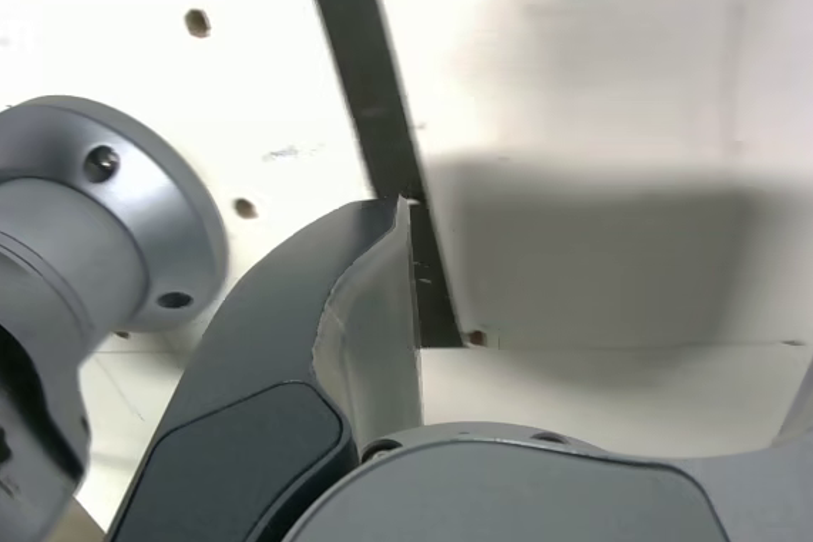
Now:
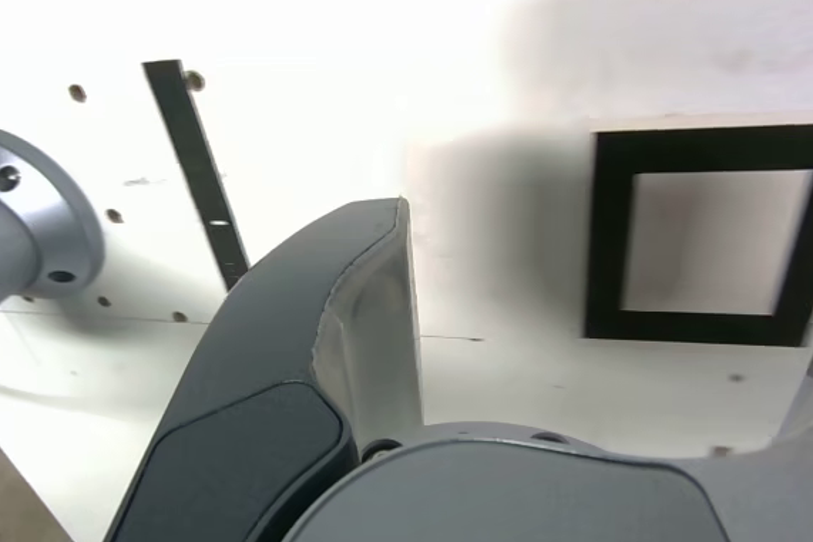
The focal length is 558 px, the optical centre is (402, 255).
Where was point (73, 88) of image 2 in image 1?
[191, 17]
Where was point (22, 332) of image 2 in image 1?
[116, 379]
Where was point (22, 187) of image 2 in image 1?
[120, 175]
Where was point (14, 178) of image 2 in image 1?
[109, 164]
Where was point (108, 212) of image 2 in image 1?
[237, 204]
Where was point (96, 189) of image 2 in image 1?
[222, 171]
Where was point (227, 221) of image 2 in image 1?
[417, 197]
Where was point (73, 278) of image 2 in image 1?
[188, 301]
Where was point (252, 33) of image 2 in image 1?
out of view
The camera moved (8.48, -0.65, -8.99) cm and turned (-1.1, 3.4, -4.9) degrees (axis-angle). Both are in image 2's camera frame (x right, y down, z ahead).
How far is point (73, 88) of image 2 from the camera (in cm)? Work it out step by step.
Same point in image 1: (191, 17)
Lens distortion: small
Without the rotation = (191, 17) rotated by (1.1, -3.4, 4.9) degrees = (173, -21)
Disparity in y = -21 - 88 = -109 px
Pixels from centre = -21 - 255 = -276 px
Depth = (focal length · move down - pixels from centre · move ahead) / disparity = (558 · (-0.65) - (-276) · (-8.99)) / (-109) = (-362.7 - 2481.24) / (-109) = -2843.94 / (-109) = 26.1 cm
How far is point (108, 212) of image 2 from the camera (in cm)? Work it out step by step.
Same point in image 1: (237, 204)
Lens distortion: small
Without the rotation = (237, 204) rotated by (1.1, -3.4, 4.9) degrees = (206, 176)
Disparity in x = 206 - 108 = 98 px
Pixels from centre = 206 - 402 = -196 px
Depth = (focal length · move right - pixels from centre · move ahead) / disparity = (558 · 8.48 - (-196) · (-8.99)) / 98 = (4731.84 - 1762.04) / 98 = 2969.8 / 98 = 30.3 cm
